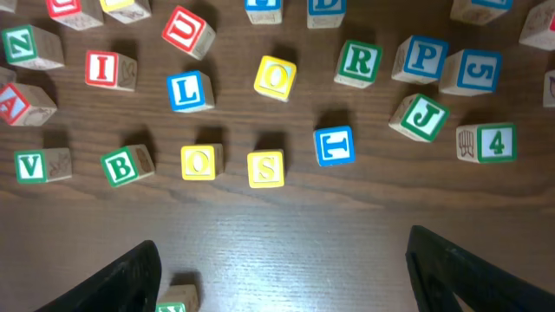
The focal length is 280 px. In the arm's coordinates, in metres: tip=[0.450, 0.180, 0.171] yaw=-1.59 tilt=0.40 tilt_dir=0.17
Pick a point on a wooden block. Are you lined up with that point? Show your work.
Wooden block: pixel (189, 34)
Going straight down, the gripper lands at: (289, 184)
Offset right in the image ≈ -0.085 m
Offset up in the image ≈ 0.131 m
Image right, in the arm's axes = (cos(yaw), sin(yaw)) = (cos(-1.59), sin(-1.59)) = (-0.019, -1.000)
Image up, in the arm's axes = (-sin(yaw), cos(yaw)) = (1.000, -0.019)
Move = offset right · image right + offset up · image up = -0.085 · (-0.019, -1.000) + 0.131 · (1.000, -0.019) = (0.133, 0.083) m
New position = tip + move = (0.450, 0.180) + (0.133, 0.083) = (0.583, 0.263) m
Distance to move = √(0.133² + 0.083²) = 0.157 m
Lined up (within 0.02 m)? 0.157 ≥ 0.02, so no
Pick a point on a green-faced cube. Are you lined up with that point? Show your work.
Green-faced cube: pixel (361, 55)
Going straight down, the gripper lands at: (289, 184)
Offset right in the image ≈ 0.058 m
Offset up in the image ≈ 0.111 m
Image right, in the arm's axes = (cos(yaw), sin(yaw)) = (cos(-1.59), sin(-1.59)) = (-0.019, -1.000)
Image up, in the arm's axes = (-sin(yaw), cos(yaw)) = (1.000, -0.019)
Move = offset right · image right + offset up · image up = 0.058 · (-0.019, -1.000) + 0.111 · (1.000, -0.019) = (0.110, -0.060) m
New position = tip + move = (0.450, 0.180) + (0.110, -0.060) = (0.560, 0.120) m
Distance to move = √(0.110² + (-0.060)²) = 0.125 m
Lined up (within 0.02 m)? 0.125 ≥ 0.02, so no
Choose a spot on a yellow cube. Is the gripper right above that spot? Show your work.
Yellow cube: pixel (276, 74)
Going straight down, the gripper lands at: (289, 184)
Offset right in the image ≈ -0.011 m
Offset up in the image ≈ 0.096 m
Image right, in the arm's axes = (cos(yaw), sin(yaw)) = (cos(-1.59), sin(-1.59)) = (-0.019, -1.000)
Image up, in the arm's axes = (-sin(yaw), cos(yaw)) = (1.000, -0.019)
Move = offset right · image right + offset up · image up = -0.011 · (-0.019, -1.000) + 0.096 · (1.000, -0.019) = (0.096, 0.009) m
New position = tip + move = (0.450, 0.180) + (0.096, 0.009) = (0.546, 0.189) m
Distance to move = √(0.096² + 0.009²) = 0.096 m
Lined up (within 0.02 m)? 0.096 ≥ 0.02, so no
